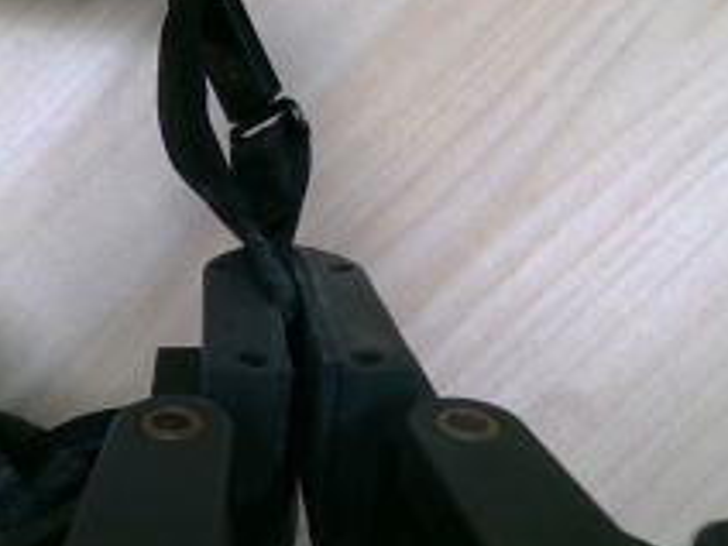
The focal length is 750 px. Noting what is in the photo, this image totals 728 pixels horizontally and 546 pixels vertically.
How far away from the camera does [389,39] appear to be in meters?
0.140

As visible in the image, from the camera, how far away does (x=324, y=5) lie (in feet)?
0.456

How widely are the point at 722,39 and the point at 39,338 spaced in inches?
5.28

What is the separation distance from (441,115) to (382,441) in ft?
0.241

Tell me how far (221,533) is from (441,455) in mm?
24

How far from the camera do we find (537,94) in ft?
0.470

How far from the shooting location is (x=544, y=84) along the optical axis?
144 millimetres

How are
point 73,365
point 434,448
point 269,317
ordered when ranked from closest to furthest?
1. point 434,448
2. point 269,317
3. point 73,365

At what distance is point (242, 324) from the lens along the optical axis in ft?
0.309

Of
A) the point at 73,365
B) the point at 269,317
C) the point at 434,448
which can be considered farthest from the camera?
the point at 73,365

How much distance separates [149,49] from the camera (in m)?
0.134

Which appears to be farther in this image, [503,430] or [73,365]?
[73,365]

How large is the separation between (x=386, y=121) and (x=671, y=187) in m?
0.052

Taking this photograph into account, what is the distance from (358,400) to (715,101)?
9.9 cm

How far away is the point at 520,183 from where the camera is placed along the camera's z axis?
0.142 m

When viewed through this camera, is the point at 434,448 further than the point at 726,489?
No

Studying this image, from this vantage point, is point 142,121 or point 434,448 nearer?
point 434,448

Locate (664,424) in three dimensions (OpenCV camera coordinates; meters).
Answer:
(0.052, 0.027, 0.142)

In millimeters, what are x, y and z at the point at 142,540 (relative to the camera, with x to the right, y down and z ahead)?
(-18, 22, 57)

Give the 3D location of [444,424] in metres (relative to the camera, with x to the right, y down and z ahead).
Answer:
(0.008, 0.016, 0.080)

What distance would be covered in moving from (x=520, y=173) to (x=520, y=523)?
87 mm

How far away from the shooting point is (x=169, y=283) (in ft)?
0.432

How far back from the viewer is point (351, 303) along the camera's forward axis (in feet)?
0.324
